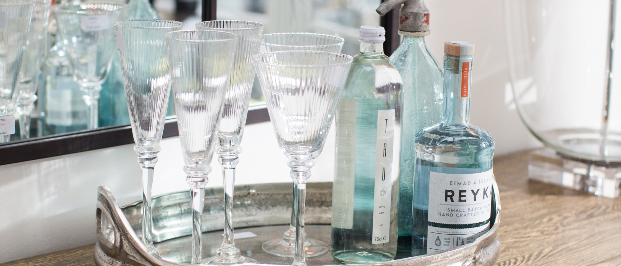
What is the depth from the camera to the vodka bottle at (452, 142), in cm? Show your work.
Edges: (459, 40), (452, 247)
Actual size across the line of sight ≈ 25.1 cm
Size in pixels = √((459 − 452)² + (247 − 40)²) = 207 px
Focal length ≈ 1350 px
Depth = focal length × actual size ÷ size in pixels = 1350 × 25.1 ÷ 207 = 163.7 cm
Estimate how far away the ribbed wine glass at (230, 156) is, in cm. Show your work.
Edges: (228, 19), (228, 264)
Actual size across the line of sight ≈ 29.7 cm
Size in pixels = 264 − 19 = 245 px
Depth = focal length × actual size ÷ size in pixels = 1350 × 29.7 ÷ 245 = 163.7 cm
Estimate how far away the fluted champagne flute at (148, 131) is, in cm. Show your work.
Edges: (170, 20), (148, 247)
Actual size across the line of sight ≈ 27.2 cm
Size in pixels = √((170 − 148)² + (247 − 20)²) = 228 px
Depth = focal length × actual size ÷ size in pixels = 1350 × 27.2 ÷ 228 = 161.1 cm
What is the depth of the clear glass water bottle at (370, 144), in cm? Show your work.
Edges: (373, 26), (363, 262)
Actual size across the line of sight ≈ 29.1 cm
Size in pixels = √((373 − 363)² + (262 − 26)²) = 236 px
Depth = focal length × actual size ÷ size in pixels = 1350 × 29.1 ÷ 236 = 166.5 cm
